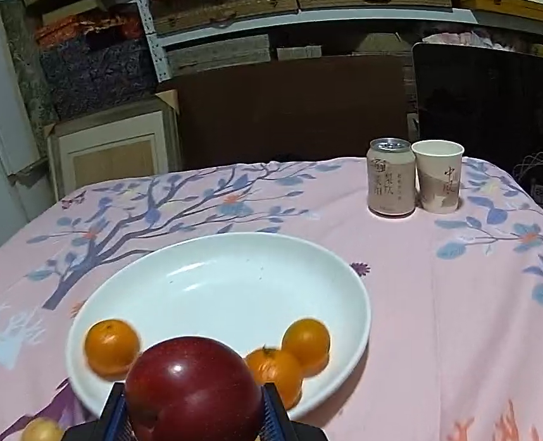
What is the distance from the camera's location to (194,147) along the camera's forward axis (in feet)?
4.796

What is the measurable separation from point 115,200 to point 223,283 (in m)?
0.373

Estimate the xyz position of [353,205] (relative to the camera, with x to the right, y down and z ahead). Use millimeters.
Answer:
(113, -23, 533)

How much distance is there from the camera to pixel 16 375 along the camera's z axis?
29.9 centimetres

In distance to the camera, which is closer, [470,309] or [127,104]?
[470,309]

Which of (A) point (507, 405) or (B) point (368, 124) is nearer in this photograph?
(A) point (507, 405)

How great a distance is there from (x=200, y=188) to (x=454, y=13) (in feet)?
3.731

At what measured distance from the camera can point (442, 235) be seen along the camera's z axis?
0.441m

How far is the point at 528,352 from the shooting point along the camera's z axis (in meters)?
0.256

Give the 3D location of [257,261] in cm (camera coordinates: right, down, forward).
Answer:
(-1.5, 4.3, 41.0)

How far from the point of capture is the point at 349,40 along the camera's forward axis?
131.3 cm

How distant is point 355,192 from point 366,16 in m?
0.938

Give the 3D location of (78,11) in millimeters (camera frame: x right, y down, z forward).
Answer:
(-797, -1004, 1443)

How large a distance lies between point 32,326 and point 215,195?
345mm

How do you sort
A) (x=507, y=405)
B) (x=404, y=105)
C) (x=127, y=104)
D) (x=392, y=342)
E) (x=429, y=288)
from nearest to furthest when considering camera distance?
(x=507, y=405), (x=392, y=342), (x=429, y=288), (x=404, y=105), (x=127, y=104)

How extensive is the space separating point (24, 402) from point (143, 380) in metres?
0.275

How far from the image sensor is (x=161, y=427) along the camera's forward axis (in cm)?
8.8

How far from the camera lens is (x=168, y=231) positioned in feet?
1.755

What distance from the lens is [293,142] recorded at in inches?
54.97

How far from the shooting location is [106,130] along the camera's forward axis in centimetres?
146.4

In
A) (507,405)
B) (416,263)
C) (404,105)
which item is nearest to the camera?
(507,405)

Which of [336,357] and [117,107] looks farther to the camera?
[117,107]

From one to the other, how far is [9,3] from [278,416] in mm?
1967
